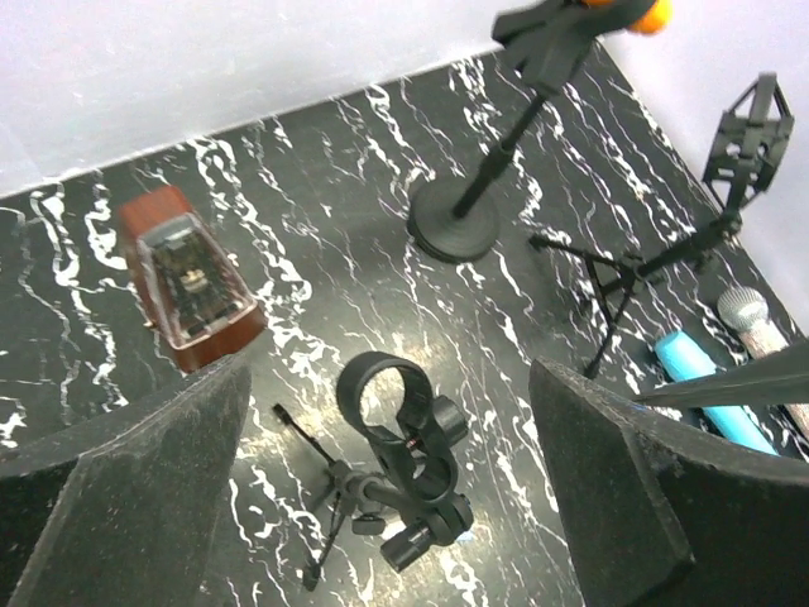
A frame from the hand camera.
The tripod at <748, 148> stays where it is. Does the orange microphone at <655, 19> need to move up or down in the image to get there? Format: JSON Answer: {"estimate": "down"}
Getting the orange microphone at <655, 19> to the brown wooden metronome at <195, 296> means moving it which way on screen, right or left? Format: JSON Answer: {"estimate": "left"}
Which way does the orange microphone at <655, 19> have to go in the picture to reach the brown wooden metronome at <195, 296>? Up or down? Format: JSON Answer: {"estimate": "down"}
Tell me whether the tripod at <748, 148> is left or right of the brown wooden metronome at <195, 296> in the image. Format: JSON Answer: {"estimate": "right"}
